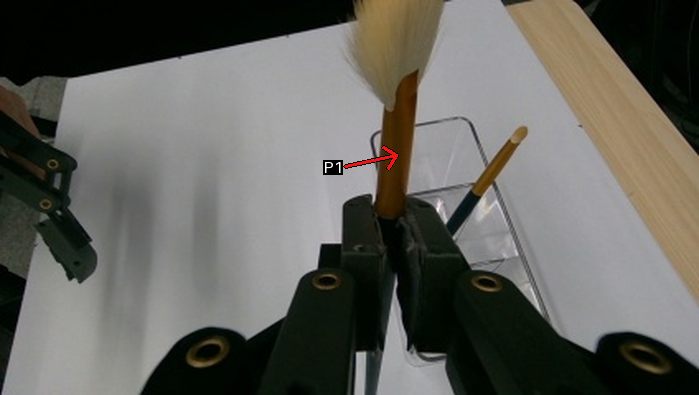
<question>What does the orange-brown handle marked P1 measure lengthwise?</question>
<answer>0.036 m</answer>
